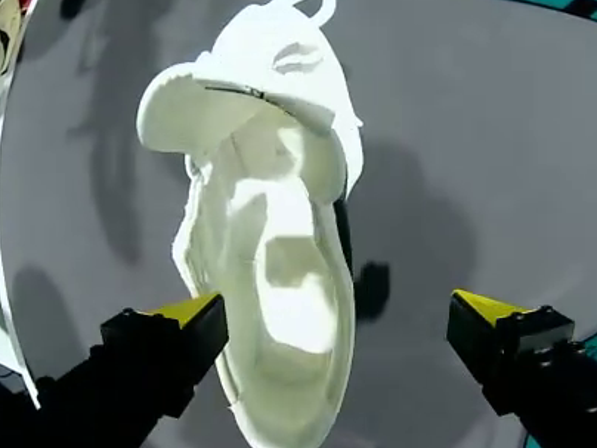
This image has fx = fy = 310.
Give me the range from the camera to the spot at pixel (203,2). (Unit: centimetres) 24.2 cm from the camera.
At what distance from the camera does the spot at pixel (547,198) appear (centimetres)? Looks like 22.0 cm.
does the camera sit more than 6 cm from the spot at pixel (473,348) yes
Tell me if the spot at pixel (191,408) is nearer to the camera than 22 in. yes
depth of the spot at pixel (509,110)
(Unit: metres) The camera is 0.223 m from the spot at pixel (509,110).
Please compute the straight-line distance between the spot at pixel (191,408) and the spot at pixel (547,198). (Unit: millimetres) Approximately 384 mm.
